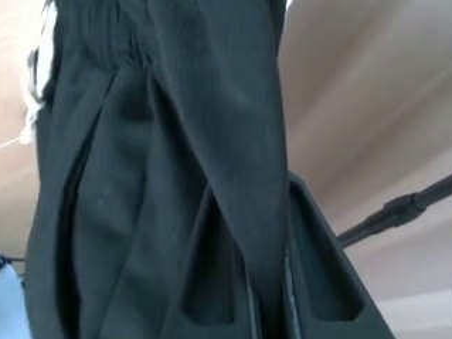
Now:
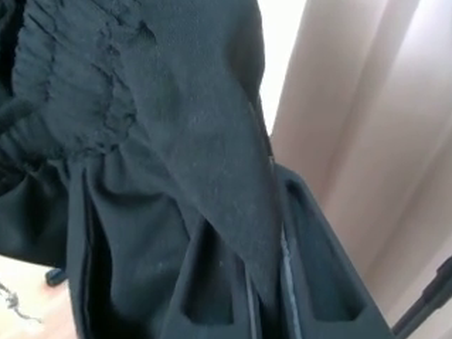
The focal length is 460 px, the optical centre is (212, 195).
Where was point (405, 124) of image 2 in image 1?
[408, 57]
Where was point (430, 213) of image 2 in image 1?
[400, 146]
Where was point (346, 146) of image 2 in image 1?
[346, 62]
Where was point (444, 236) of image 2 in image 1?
[405, 170]
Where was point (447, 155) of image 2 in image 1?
[435, 98]
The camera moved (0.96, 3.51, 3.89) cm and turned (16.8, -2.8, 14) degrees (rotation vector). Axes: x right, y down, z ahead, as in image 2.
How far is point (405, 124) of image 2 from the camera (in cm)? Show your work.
Same point in image 1: (408, 57)
Lens distortion: small
Corrected for the turn = (408, 57) rotated by (-16.8, 2.8, -14) degrees = (401, 149)
Parallax in y = 149 - 124 = 25 px
Pixels from centre = 149 - 195 = -46 px
Depth = (focal length · move down - pixels from centre · move ahead) / parallax = (460 · 3.51 - (-46) · 3.89) / 25 = (1614.6 - (-178.94)) / 25 = 1793.54 / 25 = 71.7 cm
